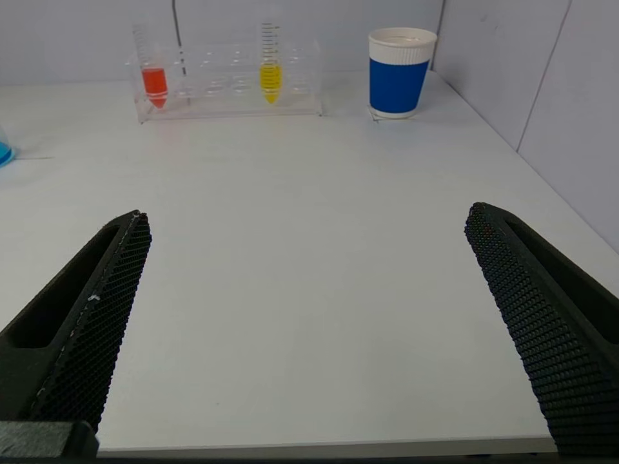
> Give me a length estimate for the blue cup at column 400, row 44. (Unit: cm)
About 11 cm
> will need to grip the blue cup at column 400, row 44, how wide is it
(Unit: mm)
About 63 mm
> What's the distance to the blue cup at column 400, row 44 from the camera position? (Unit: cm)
About 46 cm
